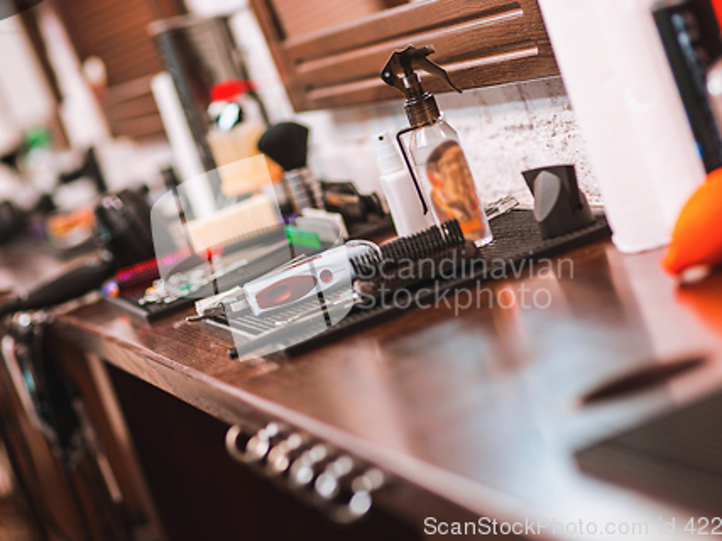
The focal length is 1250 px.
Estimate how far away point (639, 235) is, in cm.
105.2
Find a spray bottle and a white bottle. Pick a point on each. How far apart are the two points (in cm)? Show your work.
Spray bottle: pixel (435, 149), depth: about 120.2 cm
White bottle: pixel (398, 186), depth: about 128.3 cm
Difference across the image: about 4.5 cm
Depth difference = 128.3 - 120.2 = 8.1 cm
Total distance = sqrt(difference across the image^2 + depth difference^2) = sqrt(4.5^2 + 8.1^2) = 9.3 cm
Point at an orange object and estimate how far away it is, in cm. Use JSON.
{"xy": [711, 224], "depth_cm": 95.0}
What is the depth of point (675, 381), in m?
0.811
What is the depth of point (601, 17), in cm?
100.0
